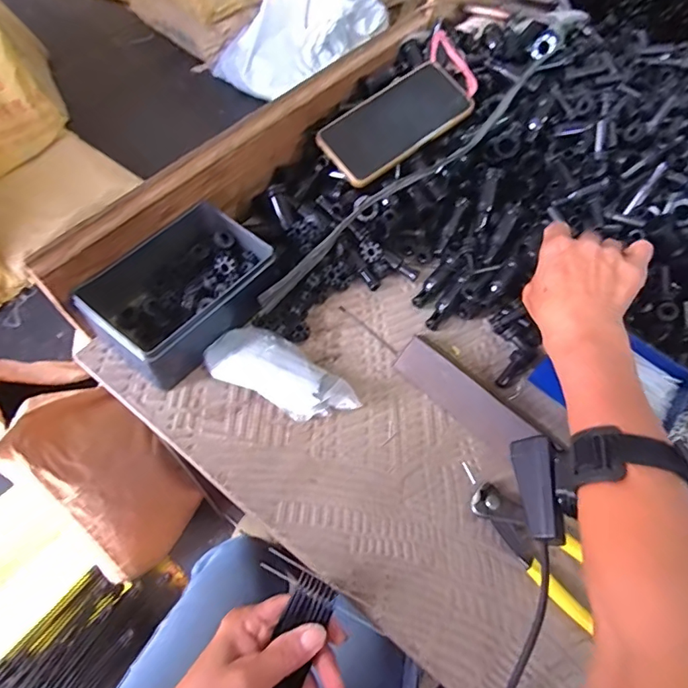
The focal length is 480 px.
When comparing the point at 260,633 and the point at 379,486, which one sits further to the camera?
the point at 379,486

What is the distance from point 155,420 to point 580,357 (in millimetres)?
331

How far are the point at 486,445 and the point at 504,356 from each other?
0.308ft

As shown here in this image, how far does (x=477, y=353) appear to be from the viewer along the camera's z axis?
462 millimetres

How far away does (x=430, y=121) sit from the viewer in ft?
1.664

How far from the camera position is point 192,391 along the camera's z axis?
0.416 meters

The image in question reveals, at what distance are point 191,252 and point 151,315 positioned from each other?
74mm

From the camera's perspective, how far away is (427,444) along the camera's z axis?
0.410 metres

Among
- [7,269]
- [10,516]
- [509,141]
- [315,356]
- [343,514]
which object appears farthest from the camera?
[7,269]

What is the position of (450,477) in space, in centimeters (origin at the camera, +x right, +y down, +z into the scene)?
(8.8, 11.0, 39.6)

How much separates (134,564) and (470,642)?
31.11 inches

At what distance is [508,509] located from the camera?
37.4cm

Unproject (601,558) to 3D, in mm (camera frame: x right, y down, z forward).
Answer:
(145, 121, 272)

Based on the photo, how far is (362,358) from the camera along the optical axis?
1.472 feet

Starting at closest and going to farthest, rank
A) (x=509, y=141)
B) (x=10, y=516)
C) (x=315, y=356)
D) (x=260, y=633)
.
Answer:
(x=260, y=633) → (x=315, y=356) → (x=509, y=141) → (x=10, y=516)

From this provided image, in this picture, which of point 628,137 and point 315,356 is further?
point 628,137

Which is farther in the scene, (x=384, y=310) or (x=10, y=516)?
(x=10, y=516)

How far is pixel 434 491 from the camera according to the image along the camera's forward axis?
15.33 inches

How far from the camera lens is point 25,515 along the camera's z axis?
1.020 metres

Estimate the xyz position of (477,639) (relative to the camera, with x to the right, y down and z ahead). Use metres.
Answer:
(0.094, 0.207, 0.338)

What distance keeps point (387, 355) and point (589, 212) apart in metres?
0.258

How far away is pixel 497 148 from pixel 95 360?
0.439m

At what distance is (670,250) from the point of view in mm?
482
